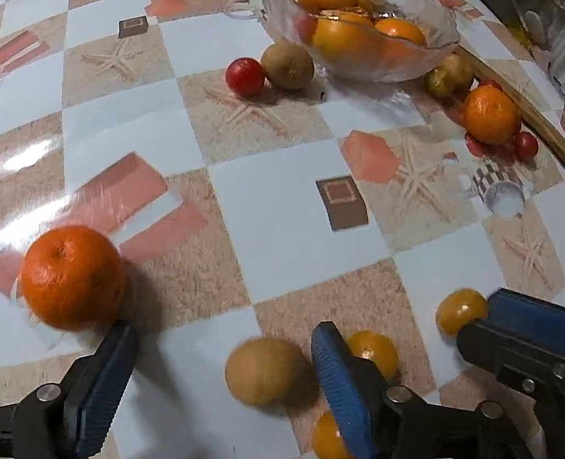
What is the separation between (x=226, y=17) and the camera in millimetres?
192

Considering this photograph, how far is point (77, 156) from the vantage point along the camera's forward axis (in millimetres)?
136

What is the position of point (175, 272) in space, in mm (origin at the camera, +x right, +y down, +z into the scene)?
(-41, 17, 125)

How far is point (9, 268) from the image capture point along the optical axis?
0.110m

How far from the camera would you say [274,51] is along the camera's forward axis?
15.3 centimetres

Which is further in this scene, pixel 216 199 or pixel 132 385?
pixel 216 199

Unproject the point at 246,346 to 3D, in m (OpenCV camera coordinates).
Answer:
(-0.011, 0.037, 0.103)

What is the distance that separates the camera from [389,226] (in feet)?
0.490

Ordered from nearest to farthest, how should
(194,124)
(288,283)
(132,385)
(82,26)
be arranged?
(132,385)
(288,283)
(194,124)
(82,26)

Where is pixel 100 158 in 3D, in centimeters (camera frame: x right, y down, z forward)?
(-8.3, -3.4, 13.7)

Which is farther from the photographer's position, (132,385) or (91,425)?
(132,385)

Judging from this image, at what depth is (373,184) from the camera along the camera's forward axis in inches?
6.17

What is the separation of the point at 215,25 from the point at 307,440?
0.231 metres

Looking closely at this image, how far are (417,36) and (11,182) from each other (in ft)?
0.764

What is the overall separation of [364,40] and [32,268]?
167mm

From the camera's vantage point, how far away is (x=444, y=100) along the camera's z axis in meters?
0.195

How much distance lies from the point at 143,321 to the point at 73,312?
0.101ft

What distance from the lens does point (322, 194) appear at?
14.9 centimetres

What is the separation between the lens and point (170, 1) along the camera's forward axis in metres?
0.194

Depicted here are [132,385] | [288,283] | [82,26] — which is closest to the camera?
[132,385]

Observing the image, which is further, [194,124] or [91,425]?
[194,124]

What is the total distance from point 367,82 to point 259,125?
7.9 cm

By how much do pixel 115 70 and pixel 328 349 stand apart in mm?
178
